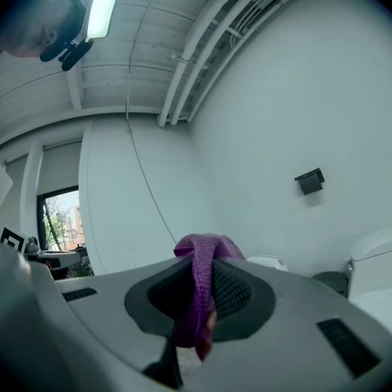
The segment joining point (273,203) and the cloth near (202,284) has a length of 108 cm.
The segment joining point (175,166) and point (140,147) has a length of 53 cm.
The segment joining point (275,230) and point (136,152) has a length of 178 cm.
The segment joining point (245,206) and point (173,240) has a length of 87 cm.
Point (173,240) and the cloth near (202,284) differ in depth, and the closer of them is the cloth near (202,284).
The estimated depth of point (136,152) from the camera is 133 cm.
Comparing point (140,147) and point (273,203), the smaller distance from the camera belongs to point (273,203).
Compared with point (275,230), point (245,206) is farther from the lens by 26 cm.
